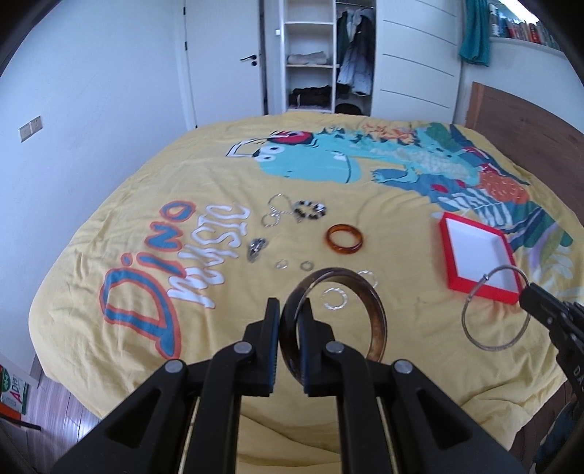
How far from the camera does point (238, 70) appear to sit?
155.7 cm

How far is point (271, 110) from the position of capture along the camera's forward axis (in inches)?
73.10

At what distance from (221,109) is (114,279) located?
214.1 centimetres

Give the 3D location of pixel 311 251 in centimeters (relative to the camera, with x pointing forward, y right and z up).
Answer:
(41.6, 4.2, -1.1)

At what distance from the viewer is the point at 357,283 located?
0.134 meters

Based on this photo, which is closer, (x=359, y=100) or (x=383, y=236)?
(x=383, y=236)

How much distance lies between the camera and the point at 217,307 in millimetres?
321

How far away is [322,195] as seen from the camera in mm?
542

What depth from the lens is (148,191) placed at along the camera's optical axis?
0.606m

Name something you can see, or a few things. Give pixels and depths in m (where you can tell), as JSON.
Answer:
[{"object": "yellow bedspread", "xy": [110, 226], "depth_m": 0.490}, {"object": "glossy dark tortoiseshell bangle", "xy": [376, 321]}]

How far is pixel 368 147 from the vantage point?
31.11 inches

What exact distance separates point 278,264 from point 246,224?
5.16 inches

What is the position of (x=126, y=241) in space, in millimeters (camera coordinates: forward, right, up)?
(442, -394, 12)

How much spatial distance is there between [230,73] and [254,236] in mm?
2019

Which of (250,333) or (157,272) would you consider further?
(157,272)

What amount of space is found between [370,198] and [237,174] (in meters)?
0.380

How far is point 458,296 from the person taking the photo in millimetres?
324

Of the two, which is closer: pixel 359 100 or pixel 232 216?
pixel 232 216
